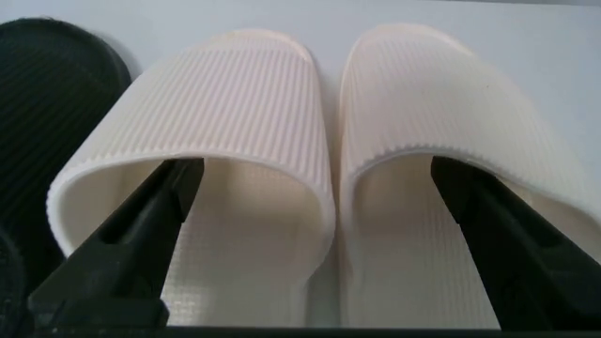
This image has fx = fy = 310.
The camera depth at pixel (360, 260) is 15.4 cm.
As far as I can tell, pixel (399, 302) is 14.3 cm from the camera.
In camera coordinates, pixel (235, 320) has a depth of 14.3 cm.
Pixel (337, 299) lies at roughly 15.1 cm from the camera.
From the lens, pixel (475, 296) is about 13.8 cm away.
